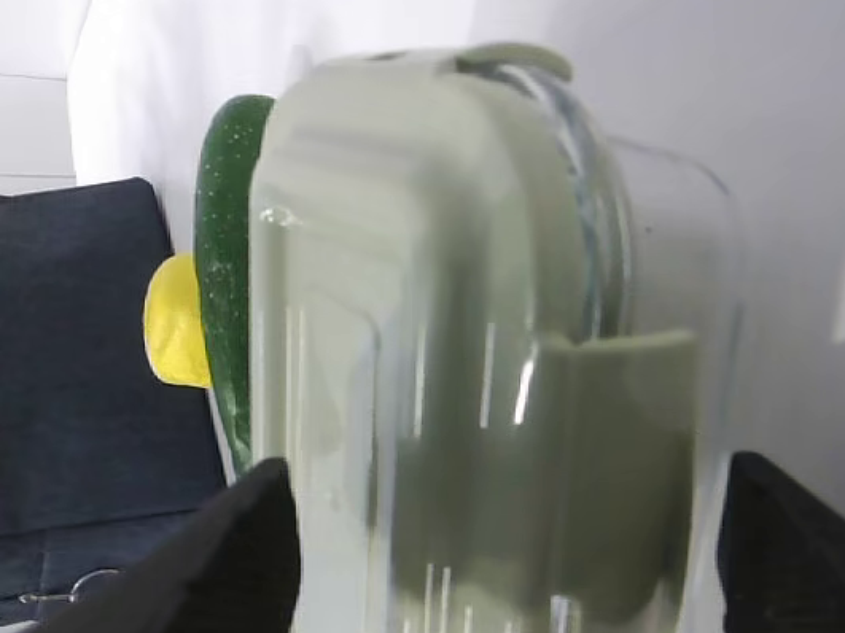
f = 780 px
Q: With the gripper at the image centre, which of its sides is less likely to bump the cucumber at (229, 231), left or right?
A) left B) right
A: B
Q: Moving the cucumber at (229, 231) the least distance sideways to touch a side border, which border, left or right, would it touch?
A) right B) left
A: B
